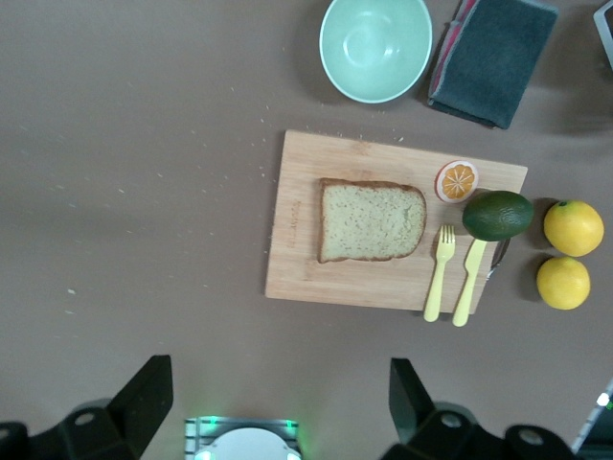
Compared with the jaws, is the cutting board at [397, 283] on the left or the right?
Right
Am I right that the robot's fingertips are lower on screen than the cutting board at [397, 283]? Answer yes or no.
Yes
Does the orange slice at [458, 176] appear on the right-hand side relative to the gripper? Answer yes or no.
Yes
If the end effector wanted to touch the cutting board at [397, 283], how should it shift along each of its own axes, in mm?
Right: 144mm / down: 61mm / forward: 377mm
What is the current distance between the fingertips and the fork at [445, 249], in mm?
411mm
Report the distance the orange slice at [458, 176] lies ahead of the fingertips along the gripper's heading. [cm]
33.3cm
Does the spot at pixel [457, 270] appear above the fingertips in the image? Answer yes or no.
Yes
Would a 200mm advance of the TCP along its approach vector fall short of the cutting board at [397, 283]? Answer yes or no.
Yes
